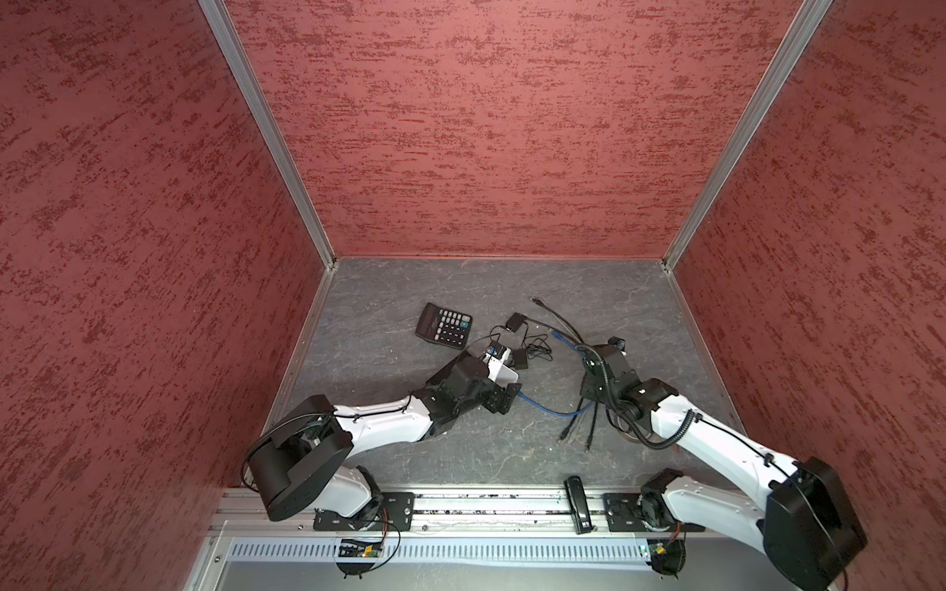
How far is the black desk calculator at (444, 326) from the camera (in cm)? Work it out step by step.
Real size ≈ 11.7 cm
Edges: (438, 344), (449, 307)
Size in pixels = √((449 - 438)² + (344 - 307)²) = 39 px
Focal length ≈ 360 px
Depth = focal length × real size / size in pixels = 360 × 11.7 / 39 = 108.0 cm
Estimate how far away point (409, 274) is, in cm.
120.0
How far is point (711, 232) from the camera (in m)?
1.070
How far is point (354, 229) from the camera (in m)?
1.177
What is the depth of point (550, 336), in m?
1.045
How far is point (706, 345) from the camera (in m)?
1.087
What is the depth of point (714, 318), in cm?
105.7
